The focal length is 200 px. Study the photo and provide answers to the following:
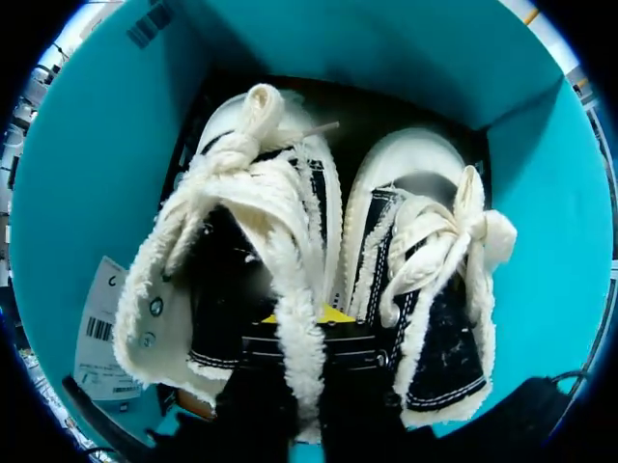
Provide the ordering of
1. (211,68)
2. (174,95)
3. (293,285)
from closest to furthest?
(293,285) < (174,95) < (211,68)

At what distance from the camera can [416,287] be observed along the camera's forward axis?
0.06 metres

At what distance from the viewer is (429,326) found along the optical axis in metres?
0.06

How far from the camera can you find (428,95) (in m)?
0.13

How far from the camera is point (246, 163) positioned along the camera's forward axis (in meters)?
0.08

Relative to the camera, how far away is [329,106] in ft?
0.50

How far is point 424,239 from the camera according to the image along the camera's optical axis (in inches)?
2.81

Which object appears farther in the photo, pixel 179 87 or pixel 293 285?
pixel 179 87

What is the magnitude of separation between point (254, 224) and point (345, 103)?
0.14 meters

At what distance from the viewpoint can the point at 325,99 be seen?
152mm

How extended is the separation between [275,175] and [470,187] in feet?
0.34

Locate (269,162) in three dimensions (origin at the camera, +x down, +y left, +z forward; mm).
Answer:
(-28, 17, 80)

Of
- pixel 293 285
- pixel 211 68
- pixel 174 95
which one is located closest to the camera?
pixel 293 285

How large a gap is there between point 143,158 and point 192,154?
5.1 cm

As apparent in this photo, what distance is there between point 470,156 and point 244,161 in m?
0.20

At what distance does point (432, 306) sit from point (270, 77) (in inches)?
8.36

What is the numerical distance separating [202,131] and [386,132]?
0.15 meters

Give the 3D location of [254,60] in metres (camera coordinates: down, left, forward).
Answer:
(-0.150, 0.050, 0.127)

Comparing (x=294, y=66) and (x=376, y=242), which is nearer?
(x=376, y=242)

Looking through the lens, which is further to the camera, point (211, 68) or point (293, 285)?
point (211, 68)

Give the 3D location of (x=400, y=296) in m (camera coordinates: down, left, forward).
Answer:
(0.024, -0.032, 0.065)

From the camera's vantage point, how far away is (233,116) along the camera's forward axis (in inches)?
3.54

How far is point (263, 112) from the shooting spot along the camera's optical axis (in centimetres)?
7.8
